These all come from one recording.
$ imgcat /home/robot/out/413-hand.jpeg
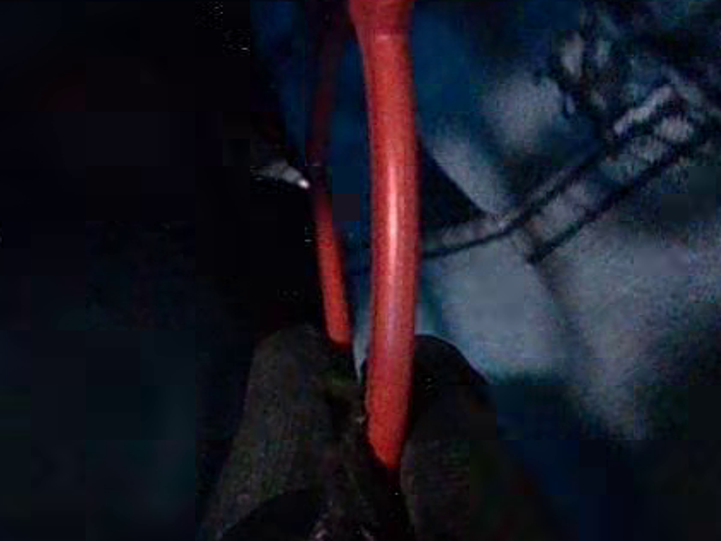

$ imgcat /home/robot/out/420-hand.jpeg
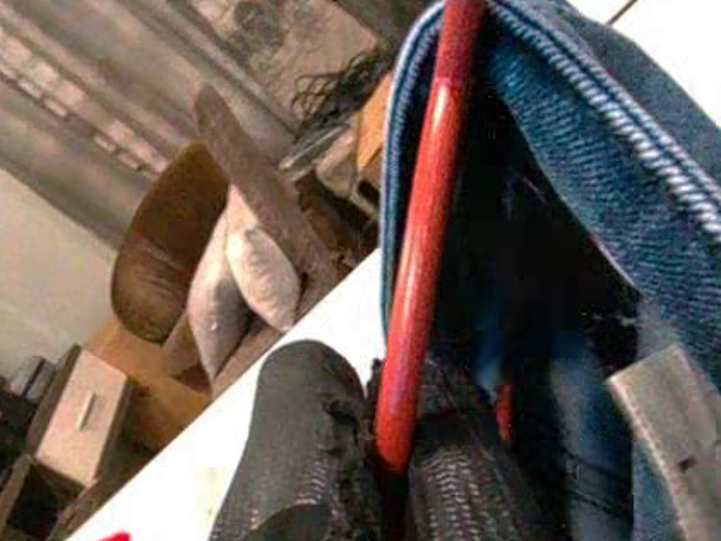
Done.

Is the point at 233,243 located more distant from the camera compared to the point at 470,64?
Yes

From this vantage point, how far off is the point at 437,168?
~3 inches

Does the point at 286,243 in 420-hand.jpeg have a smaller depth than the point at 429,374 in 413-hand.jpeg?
No

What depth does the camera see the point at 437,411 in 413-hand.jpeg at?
~3 inches

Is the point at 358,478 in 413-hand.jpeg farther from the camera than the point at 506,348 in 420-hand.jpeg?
No

